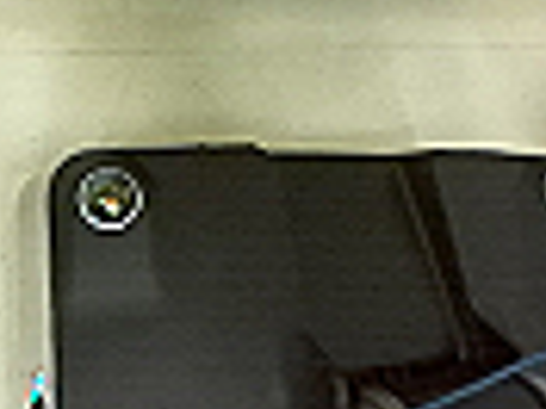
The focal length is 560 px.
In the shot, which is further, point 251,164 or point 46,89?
point 46,89

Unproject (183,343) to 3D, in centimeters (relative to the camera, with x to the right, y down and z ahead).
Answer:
(-7.7, 11.9, 47.6)

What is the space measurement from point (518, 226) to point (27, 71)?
0.667 meters

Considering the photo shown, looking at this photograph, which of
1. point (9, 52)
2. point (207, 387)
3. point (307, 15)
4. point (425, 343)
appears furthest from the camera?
point (307, 15)

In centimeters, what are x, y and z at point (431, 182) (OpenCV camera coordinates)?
(17.7, -2.4, 64.4)

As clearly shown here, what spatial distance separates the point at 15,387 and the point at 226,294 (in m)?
0.354

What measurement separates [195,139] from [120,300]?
0.417 m

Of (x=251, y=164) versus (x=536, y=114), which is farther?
(x=536, y=114)

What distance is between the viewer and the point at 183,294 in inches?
19.31

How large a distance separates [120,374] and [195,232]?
5.47 inches

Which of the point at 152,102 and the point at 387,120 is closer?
the point at 152,102

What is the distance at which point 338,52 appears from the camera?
0.994 metres

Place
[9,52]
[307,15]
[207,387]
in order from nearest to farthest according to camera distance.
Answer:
1. [207,387]
2. [9,52]
3. [307,15]

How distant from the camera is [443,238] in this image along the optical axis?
2.060ft

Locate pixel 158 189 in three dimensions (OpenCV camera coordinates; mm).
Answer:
(-106, -14, 512)

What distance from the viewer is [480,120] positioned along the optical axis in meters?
1.099

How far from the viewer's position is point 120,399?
0.447 meters

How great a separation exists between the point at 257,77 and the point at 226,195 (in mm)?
430

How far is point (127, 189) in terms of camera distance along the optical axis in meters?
0.488

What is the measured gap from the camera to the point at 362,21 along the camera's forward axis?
3.385ft

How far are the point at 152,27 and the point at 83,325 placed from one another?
0.551 meters

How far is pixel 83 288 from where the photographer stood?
464 millimetres

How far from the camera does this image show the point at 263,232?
53.4 centimetres
